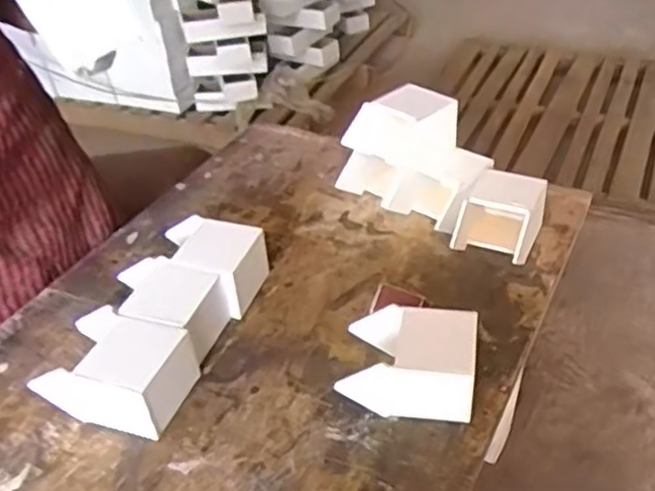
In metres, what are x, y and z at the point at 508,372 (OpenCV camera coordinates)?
(0.224, 0.155, 0.810)

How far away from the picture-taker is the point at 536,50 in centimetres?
274.4

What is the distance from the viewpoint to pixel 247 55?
239.3cm

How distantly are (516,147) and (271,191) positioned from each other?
131.0 centimetres

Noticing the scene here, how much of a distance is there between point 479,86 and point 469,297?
5.976 feet

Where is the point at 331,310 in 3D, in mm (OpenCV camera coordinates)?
(11, 88, 934)

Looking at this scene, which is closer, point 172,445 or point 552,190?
point 172,445

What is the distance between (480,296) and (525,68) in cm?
197.6

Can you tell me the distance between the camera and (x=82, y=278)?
105.3 cm

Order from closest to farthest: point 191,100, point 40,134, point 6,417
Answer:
point 6,417 < point 40,134 < point 191,100

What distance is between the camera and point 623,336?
65.28 inches

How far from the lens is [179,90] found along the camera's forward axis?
97.67 inches

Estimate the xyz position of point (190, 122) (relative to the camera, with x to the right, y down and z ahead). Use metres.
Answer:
(-0.475, -0.445, 2.572)

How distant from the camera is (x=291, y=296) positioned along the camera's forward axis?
97.3 cm

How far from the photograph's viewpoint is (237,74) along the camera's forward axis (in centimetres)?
246.0

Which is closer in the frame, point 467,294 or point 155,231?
point 467,294

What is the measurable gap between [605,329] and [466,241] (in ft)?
2.832

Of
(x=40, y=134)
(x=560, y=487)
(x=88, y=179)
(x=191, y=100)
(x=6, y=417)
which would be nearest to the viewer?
(x=6, y=417)

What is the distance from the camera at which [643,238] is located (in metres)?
1.887

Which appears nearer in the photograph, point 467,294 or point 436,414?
point 436,414

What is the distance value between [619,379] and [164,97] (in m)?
1.778

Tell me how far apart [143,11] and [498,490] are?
170.4 cm

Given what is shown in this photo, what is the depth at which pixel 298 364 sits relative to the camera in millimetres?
865
